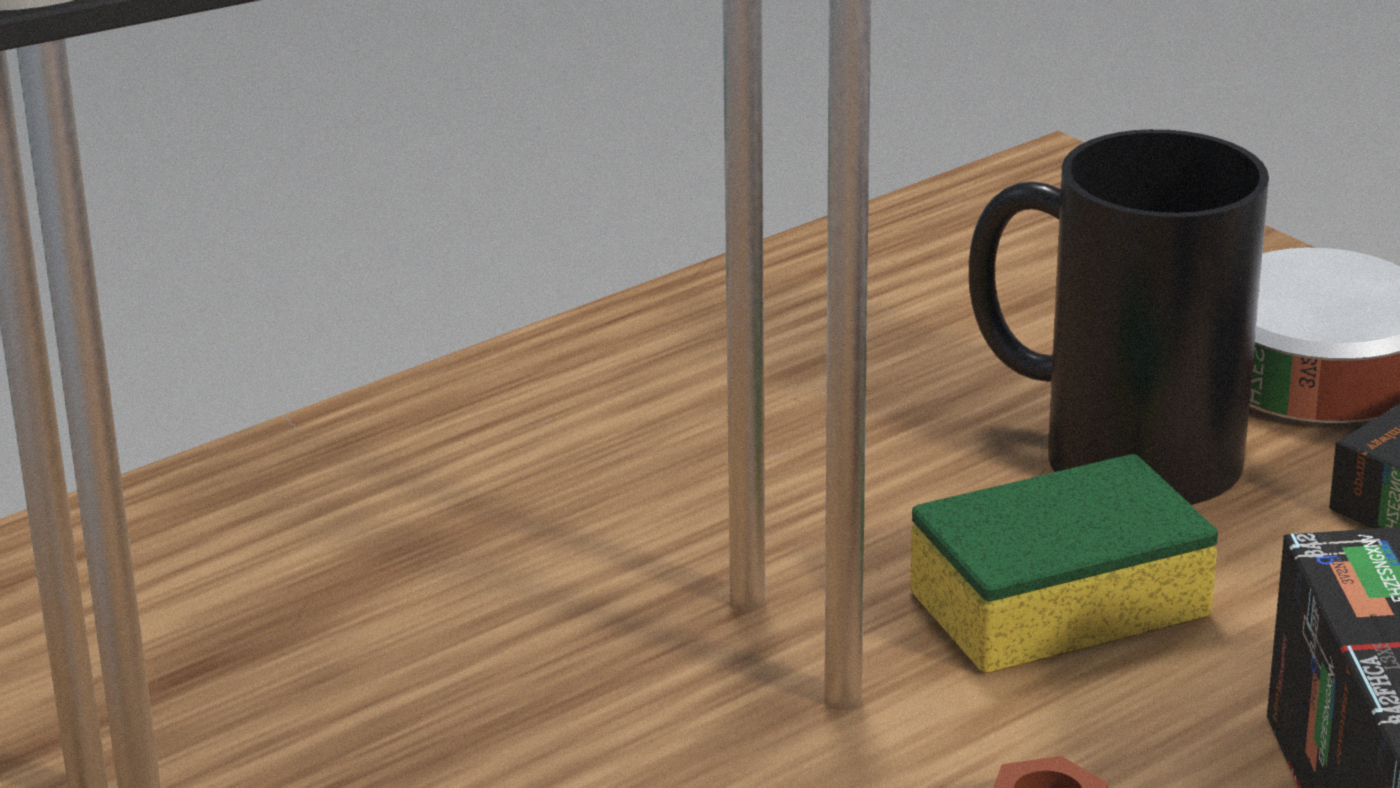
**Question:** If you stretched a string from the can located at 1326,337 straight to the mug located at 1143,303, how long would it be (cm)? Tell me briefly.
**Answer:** Just about 10.6 cm.

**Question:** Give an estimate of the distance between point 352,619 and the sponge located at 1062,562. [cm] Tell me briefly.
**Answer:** Somewhere around 23.6 cm.

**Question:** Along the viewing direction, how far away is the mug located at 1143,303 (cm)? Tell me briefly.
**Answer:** About 101.6 cm.

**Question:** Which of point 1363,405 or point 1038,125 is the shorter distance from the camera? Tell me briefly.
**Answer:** Point 1363,405, by the look of it.

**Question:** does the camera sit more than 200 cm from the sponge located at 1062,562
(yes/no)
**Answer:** no

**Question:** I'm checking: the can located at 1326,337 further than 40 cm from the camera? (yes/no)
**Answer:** yes

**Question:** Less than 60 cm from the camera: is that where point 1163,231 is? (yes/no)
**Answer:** no

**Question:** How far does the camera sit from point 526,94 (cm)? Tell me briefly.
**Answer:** About 357.8 cm from the camera.

